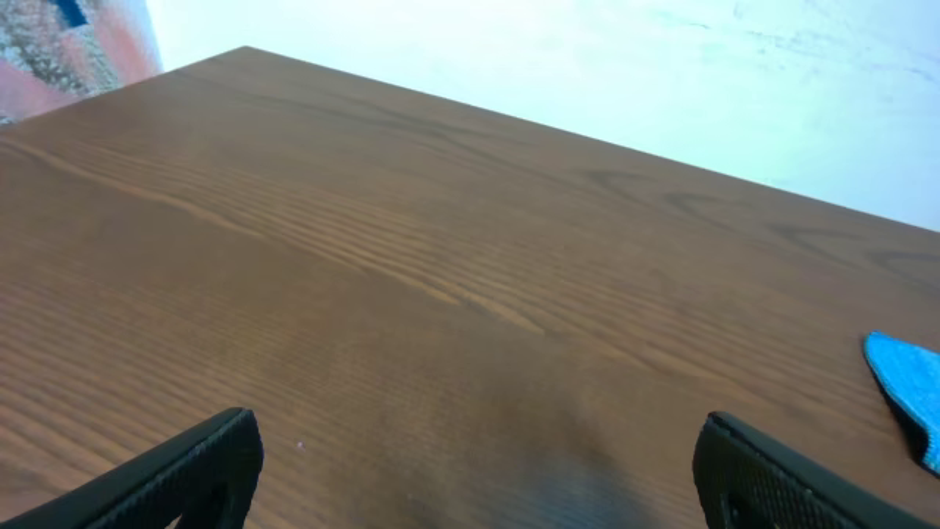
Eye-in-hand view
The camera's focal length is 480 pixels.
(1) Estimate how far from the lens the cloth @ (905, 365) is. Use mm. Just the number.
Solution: 345
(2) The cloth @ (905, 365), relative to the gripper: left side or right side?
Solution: right
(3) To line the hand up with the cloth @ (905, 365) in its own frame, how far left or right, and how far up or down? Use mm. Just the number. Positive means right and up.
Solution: (315, -145)
